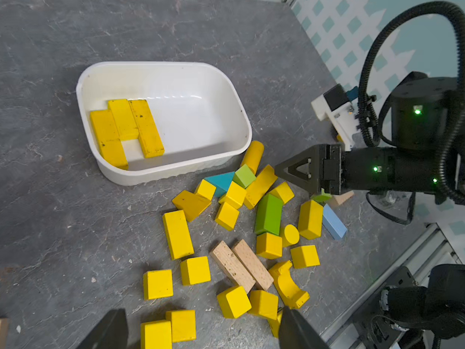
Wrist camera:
If a zoomed-in crop is centered on the green block at <268, 218> and I want it on the yellow bar block at <149, 137> instead, which way do I slide the crop, left or right?
left

Tearing strips off a print of this image starting at its top, which of the green block at <268, 218> or the yellow bar block at <149, 137> is torn away first?
the yellow bar block

If the green block at <268, 218> slides left in the image, does the sideways gap between it and the yellow bar block at <149, 137> get smaller?
yes

If y grows downward from the top of the photo, does the yellow bar block at <149, 137> have a smaller y than the green block at <268, 218>?
yes

